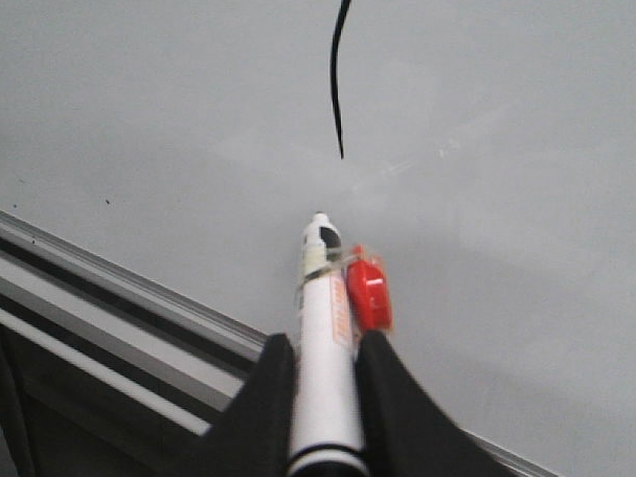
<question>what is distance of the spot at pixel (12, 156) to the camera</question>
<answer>12.0 in</answer>
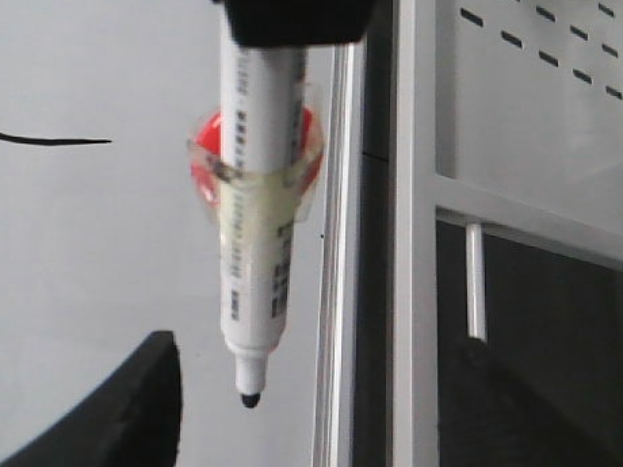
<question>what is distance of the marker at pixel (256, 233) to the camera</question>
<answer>5.0 in</answer>
